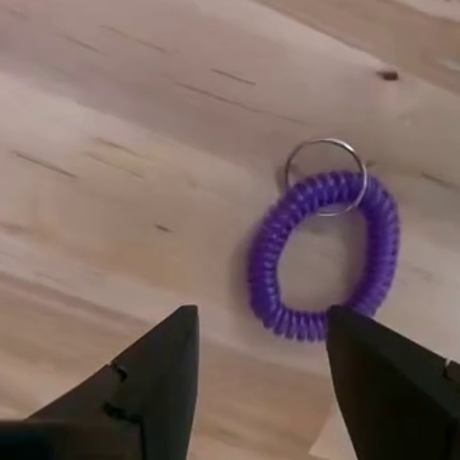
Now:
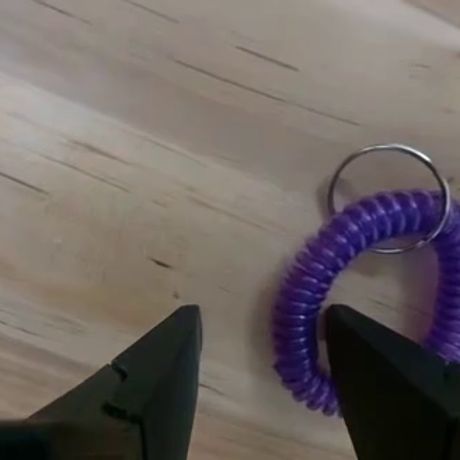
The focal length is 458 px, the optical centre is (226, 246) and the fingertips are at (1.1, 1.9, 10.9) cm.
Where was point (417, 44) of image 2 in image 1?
[342, 66]
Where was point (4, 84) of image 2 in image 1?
[47, 99]
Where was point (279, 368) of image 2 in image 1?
[252, 303]
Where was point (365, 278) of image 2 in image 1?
[312, 235]
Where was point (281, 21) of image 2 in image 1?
[243, 52]
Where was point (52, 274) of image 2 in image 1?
[82, 238]
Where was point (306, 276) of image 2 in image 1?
[269, 234]
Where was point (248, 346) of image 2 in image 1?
[227, 289]
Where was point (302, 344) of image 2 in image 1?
[269, 284]
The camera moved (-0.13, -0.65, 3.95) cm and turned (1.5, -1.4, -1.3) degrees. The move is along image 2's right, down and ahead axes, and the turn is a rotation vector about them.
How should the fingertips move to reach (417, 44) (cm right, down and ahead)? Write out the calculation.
Same point in image 1: (342, 66)
Lens distortion: small
Corrected for the turn = (342, 66) rotated by (-1.5, 1.4, 1.3) degrees = (357, 81)
Parallax in x = 357 - 417 = -60 px
Pixels from centre = 357 - 226 = 131 px
Depth = (focal length · move right - pixels from centre · move ahead) / parallax = (458 · (-0.13) - 131 · 3.95) / (-60) = (-59.54 - 517.45) / (-60) = -576.99 / (-60) = 9.6 cm
Right of the camera = (x - centre x) · depth / focal length = (417 - 226) · 9.6 / 458 = 4.0 cm
Down from the camera = (y - centre y) · depth / focal length = (44 - 246) · 9.6 / 458 = -4.2 cm
From the fingertips = (right, down, depth) - fingertips = (4.0, -4.2, 9.6) - (1.1, 1.9, 10.9) = (2.9, -6.1, -1.3) cm
If I closed now, would that point be between the fingertips? no
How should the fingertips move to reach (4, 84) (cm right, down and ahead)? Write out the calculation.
Same point in image 1: (47, 99)
Lens distortion: small
Corrected for the turn = (47, 99) rotated by (-1.5, 1.4, 1.3) degrees = (64, 110)
Parallax in x = 64 - 4 = 60 px
Pixels from centre = 64 - 226 = -162 px
Depth = (focal length · move right - pixels from centre · move ahead) / parallax = (458 · (-0.13) - (-162) · 3.95) / 60 = (-59.54 - (-639.9)) / 60 = 580.36 / 60 = 9.7 cm
Right of the camera = (x - centre x) · depth / focal length = (4 - 226) · 9.7 / 458 = -4.7 cm
Down from the camera = (y - centre y) · depth / focal length = (84 - 246) · 9.7 / 458 = -3.4 cm
From the fingertips = (right, down, depth) - fingertips = (-4.7, -3.4, 9.7) - (1.1, 1.9, 10.9) = (-5.8, -5.3, -1.2) cm
If I closed now, would that point be between the fingertips? no
